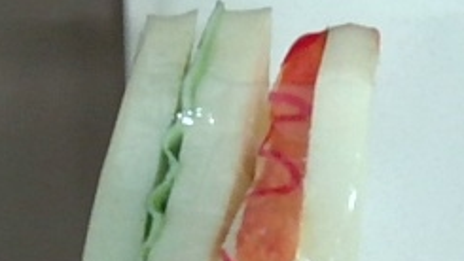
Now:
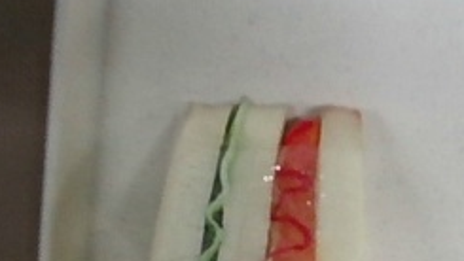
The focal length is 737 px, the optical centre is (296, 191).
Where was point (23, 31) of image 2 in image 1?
[95, 14]
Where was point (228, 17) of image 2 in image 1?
out of view
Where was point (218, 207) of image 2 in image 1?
moved
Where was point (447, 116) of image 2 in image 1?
[419, 38]
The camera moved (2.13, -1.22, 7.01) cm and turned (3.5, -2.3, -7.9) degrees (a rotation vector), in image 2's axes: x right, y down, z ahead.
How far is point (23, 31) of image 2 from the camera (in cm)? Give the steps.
Same point in image 1: (95, 14)
Lens distortion: small
Without the rotation = (95, 14) rotated by (-3.5, 2.3, 7.9) degrees = (151, 39)
Shift in x = 151 - 23 = 128 px
Pixels from centre = 151 - 296 = -145 px
Depth = (focal length × move right - pixels from centre × move ahead) / shift = (737 × 2.13 - (-145) × 7.01) / 128 = (1569.81 - (-1016.45)) / 128 = 2586.26 / 128 = 20.2 cm
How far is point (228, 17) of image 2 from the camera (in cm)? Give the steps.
Same point in image 1: out of view, so can't triangulate
Estimated depth ≈ 19.7 cm
